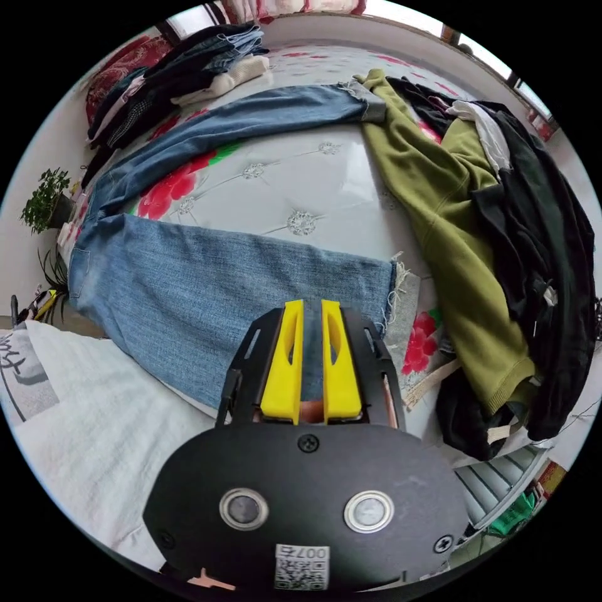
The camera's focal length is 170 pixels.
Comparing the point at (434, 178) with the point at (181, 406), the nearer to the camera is the point at (434, 178).
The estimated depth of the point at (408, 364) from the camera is sixteen centimetres.
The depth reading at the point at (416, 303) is sixteen centimetres.
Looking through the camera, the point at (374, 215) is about seventeen centimetres away.
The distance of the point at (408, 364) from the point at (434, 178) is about twenty-one centimetres.
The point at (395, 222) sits seventeen centimetres from the camera.
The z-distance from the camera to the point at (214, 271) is eighteen centimetres.
